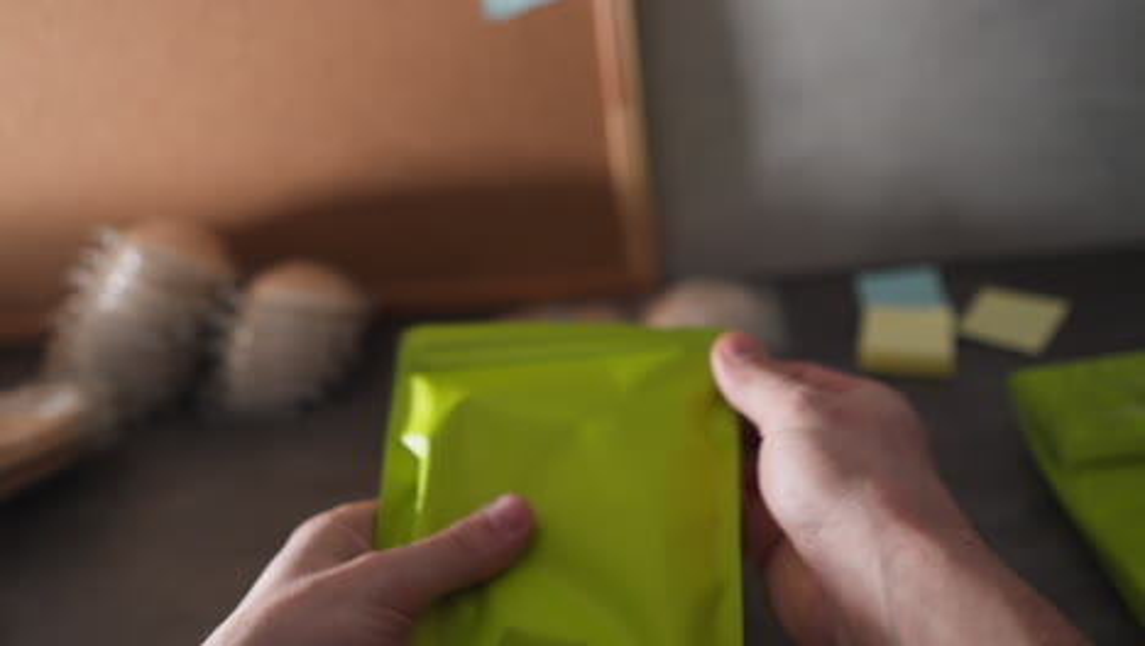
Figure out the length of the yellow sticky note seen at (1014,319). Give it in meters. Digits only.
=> 0.056
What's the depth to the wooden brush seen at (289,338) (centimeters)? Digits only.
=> 67.4
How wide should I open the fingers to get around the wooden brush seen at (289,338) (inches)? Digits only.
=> 2.8
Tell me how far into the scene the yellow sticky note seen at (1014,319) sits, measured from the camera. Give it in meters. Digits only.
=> 0.689
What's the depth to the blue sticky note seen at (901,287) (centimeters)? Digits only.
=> 70.9
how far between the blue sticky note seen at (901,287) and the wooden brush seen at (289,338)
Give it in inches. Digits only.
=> 13.5
